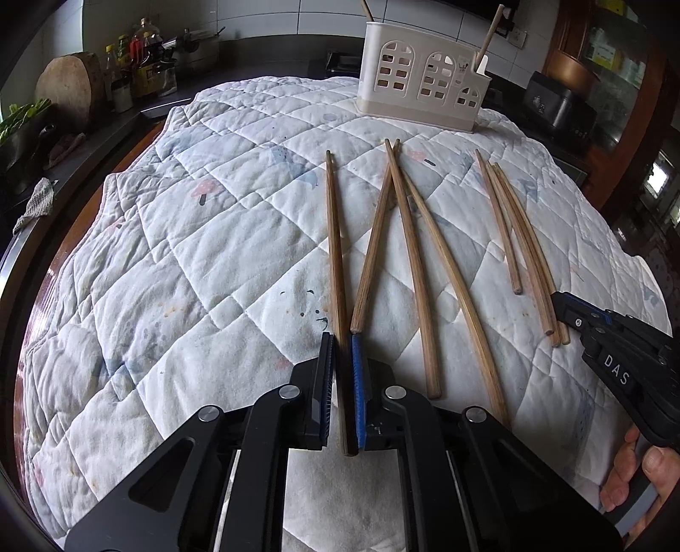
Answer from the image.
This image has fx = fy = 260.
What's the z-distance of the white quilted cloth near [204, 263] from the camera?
5.8 inches
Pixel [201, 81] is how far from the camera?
21.7 inches
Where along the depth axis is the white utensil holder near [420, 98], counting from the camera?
11.7 inches
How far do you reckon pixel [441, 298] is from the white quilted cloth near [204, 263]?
5.8 inches
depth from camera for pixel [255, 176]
8.0 inches
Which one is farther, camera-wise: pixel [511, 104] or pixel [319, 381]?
Pixel [511, 104]
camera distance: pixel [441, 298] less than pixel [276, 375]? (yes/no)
No
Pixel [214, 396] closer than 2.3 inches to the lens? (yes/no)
No
